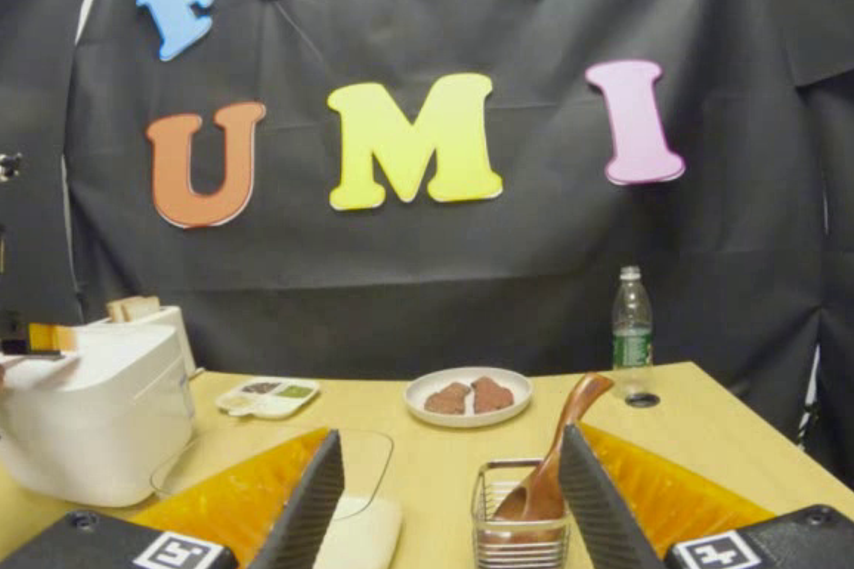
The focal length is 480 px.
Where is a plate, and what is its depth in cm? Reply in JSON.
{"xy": [426, 384], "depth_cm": 76.8}
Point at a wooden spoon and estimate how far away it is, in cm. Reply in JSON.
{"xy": [532, 503], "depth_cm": 32.7}
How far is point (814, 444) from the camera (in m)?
0.804
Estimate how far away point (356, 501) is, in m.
0.421
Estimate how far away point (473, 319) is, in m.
0.948
